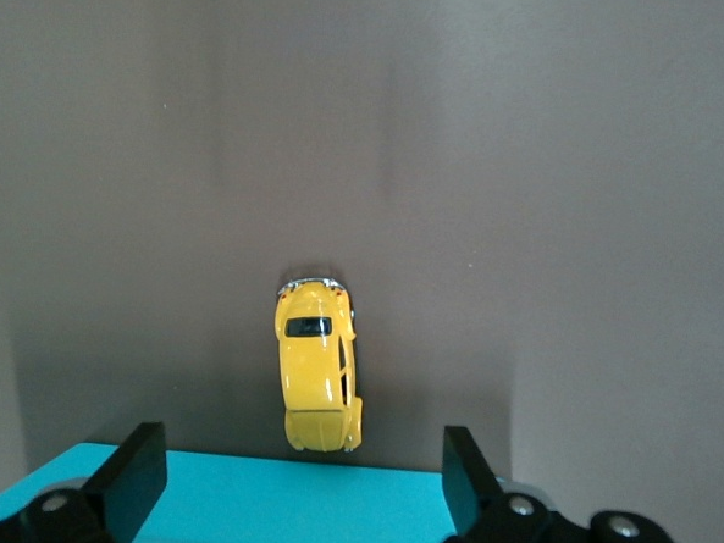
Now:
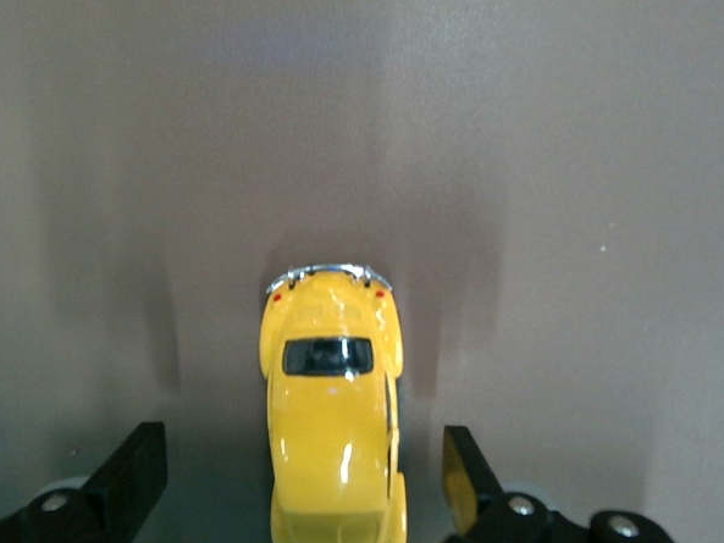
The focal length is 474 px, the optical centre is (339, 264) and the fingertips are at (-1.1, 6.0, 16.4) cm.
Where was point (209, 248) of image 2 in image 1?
[246, 270]
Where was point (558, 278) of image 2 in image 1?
[446, 283]
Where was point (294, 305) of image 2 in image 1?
[293, 300]
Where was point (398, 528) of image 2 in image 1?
[355, 428]
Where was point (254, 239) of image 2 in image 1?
[271, 265]
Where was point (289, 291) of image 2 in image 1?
[290, 293]
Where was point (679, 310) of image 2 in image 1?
[520, 303]
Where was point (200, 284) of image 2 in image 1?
[241, 291]
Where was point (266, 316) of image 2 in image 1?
[278, 307]
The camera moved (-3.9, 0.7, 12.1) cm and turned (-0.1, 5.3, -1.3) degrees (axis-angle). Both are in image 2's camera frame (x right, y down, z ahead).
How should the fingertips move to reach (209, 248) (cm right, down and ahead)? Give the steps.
Same point in image 1: (246, 270)
Lens distortion: small
With the camera's turn undone = (246, 270) rotated by (0.1, -5.3, 1.3) degrees = (199, 267)
Disparity in y = 267 - 248 = 19 px
Pixels from centre = 267 - 264 = 3 px
Depth = (focal length * move down - pixels from centre * move ahead) / disparity = (474 * 0.7 - 3 * 12.1) / 19 = (331.8 - 36.3) / 19 = 295.5 / 19 = 15.6 cm
Right of the camera = (x - centre x) * depth / focal length = (209 - 339) * 15.6 / 474 = -4.3 cm
Down from the camera = (y - centre y) * depth / focal length = (248 - 264) * 15.6 / 474 = -0.5 cm
From the fingertips = (right, down, depth) - fingertips = (-4.3, -0.5, 15.6) - (-1.1, 6.0, 16.4) = (-3.2, -6.5, -0.8) cm
If I closed now, would that point be between the fingertips? no
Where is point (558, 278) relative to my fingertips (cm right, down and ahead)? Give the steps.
Same point in image 1: (446, 283)
Lens distortion: small
With the camera's turn undone = (446, 283) rotated by (0.1, -5.3, 1.3) degrees = (400, 284)
Disparity in x = 400 - 558 = -158 px
Pixels from centre = 400 - 339 = 61 px
Depth = (focal length * move right - pixels from centre * move ahead) / disparity = (474 * (-3.9) - 61 * 12.1) / (-158) = (-1848.6 - 738.1) / (-158) = -2586.7 / (-158) = 16.4 cm
Right of the camera = (x - centre x) * depth / focal length = (558 - 339) * 16.4 / 474 = 7.6 cm
Down from the camera = (y - centre y) * depth / focal length = (278 - 264) * 16.4 / 474 = 0.5 cm
From the fingertips = (right, down, depth) - fingertips = (7.6, 0.5, 16.4) - (-1.1, 6.0, 16.4) = (8.7, -5.5, 0.0) cm
If I closed now, would that point be between the fingertips? no
